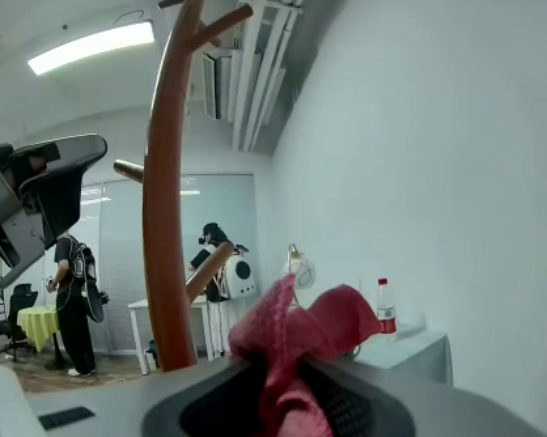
Given the spot at (306, 255) and the spot at (272, 195), return the one closer to the camera. Answer in a sentence.
Comparing the spot at (306, 255) and the spot at (272, 195), the smaller distance from the camera belongs to the spot at (306, 255).

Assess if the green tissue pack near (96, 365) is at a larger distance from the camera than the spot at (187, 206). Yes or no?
I can't spot any green tissue pack.

Farther one, the spot at (399, 144) or the spot at (111, 204)? Answer in a sentence.
Comparing how far the spot at (399, 144) and the spot at (111, 204) are from the camera, the farther is the spot at (111, 204).

